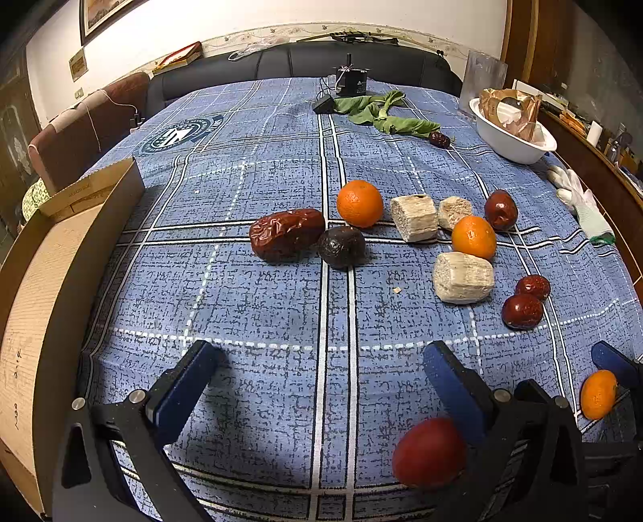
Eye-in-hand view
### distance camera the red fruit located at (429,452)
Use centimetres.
Somewhere near 6.5cm.

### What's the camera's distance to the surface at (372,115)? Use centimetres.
Roughly 29.0cm.

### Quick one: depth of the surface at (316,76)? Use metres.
It's 0.928m away.

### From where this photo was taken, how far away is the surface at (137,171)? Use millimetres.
I'd estimate 180mm.

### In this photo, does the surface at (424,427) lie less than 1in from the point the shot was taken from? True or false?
False.

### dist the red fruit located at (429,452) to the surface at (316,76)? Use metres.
About 1.329m.

